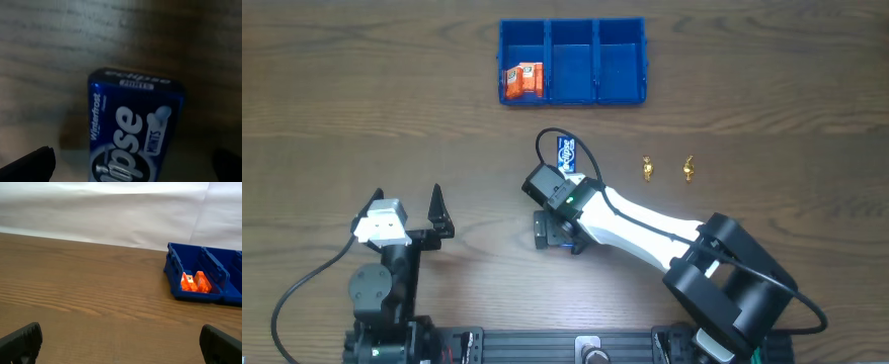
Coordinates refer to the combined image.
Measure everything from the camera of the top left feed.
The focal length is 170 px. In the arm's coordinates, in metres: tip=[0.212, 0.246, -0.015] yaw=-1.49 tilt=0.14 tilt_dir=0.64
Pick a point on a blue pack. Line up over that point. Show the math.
Blue pack: at (128, 130)
Going straight down, the gripper lands at: (136, 148)
Error right in the image: about -0.002 m
Error up in the image: about 0.023 m
Image right, in the arm's axes = (cos(yaw), sin(yaw)) = (cos(-1.49), sin(-1.49)) = (0.081, -0.997)
Image up, in the arm's axes = (-sin(yaw), cos(yaw)) = (0.997, 0.081)
Move = error right * image right + error up * image up = -0.002 * (0.081, -0.997) + 0.023 * (0.997, 0.081) = (0.023, 0.004) m
Target = tip + move = (0.212, 0.246) + (0.023, 0.004) = (0.235, 0.250) m
Length of the move = sqrt(0.023^2 + 0.004^2) = 0.023 m
Lined up already (within 0.02 m)? 0.023 >= 0.02, so no
